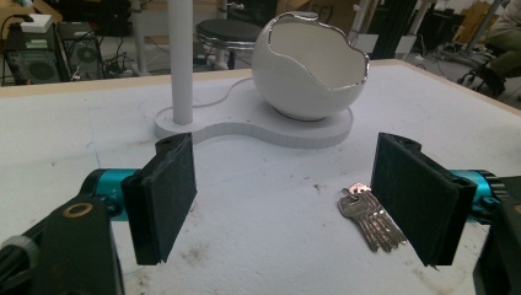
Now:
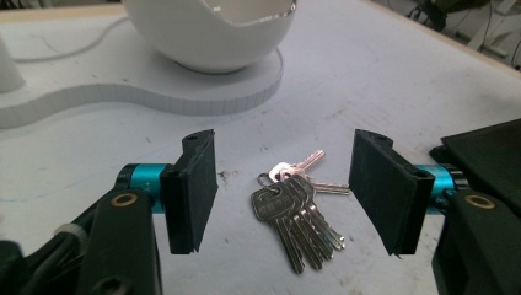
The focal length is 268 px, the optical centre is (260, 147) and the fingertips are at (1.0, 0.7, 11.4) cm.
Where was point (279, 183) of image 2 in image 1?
[358, 194]
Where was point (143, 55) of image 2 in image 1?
[258, 106]
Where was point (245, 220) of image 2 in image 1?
[334, 215]
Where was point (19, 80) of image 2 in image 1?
[191, 117]
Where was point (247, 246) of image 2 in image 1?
[338, 230]
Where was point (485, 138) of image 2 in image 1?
out of view
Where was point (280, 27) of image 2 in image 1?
[356, 92]
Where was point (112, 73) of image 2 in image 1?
[240, 116]
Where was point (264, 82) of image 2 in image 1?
[341, 129]
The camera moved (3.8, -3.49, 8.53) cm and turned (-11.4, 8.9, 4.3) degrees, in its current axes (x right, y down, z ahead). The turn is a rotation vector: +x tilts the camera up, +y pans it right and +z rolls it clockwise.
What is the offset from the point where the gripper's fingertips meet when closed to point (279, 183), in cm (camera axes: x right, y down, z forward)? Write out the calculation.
Same point in image 1: (358, 194)
Lens distortion: small
With the camera's turn undone = (358, 194) rotated by (11.4, -8.9, -4.3) degrees = (313, 134)
Shift in y = 134 - 183 = -49 px
Pixels from centre = 134 - 147 = -13 px
Depth = (focal length × move down - pixels from centre × move ahead) / shift = (268 × (-3.49) - (-13) × 8.53) / (-49) = (-935.32 - (-110.89)) / (-49) = -824.43 / (-49) = 16.8 cm
Right of the camera = (x - centre x) × depth / focal length = (279 - 260) × 16.8 / 268 = 1.2 cm
Down from the camera = (y - centre y) × depth / focal length = (183 - 147) × 16.8 / 268 = 2.3 cm
From the fingertips = (right, down, depth) - fingertips = (1.2, 2.3, 16.8) - (1.0, 0.7, 11.4) = (0.2, 1.6, 5.4) cm
Between the fingers? no
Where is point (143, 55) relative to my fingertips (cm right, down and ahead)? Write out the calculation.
Same point in image 1: (258, 106)
Lens distortion: small
With the camera's turn undone = (258, 106) rotated by (11.4, -8.9, -4.3) degrees = (209, 50)
Shift in x = 209 - 143 = 66 px
Pixels from centre = 209 - 260 = -51 px
Depth = (focal length × move right - pixels from centre × move ahead) / shift = (268 × 3.8 - (-51) × 8.53) / 66 = (1018.4 - (-435.03)) / 66 = 1453.43 / 66 = 22.0 cm
Right of the camera ≈ -9.8 cm
Down from the camera ≈ -7.6 cm
From the fingertips = (right, down, depth) - fingertips = (-9.8, -7.6, 22.0) - (1.0, 0.7, 11.4) = (-10.8, -8.3, 10.6) cm
Between the fingers? no
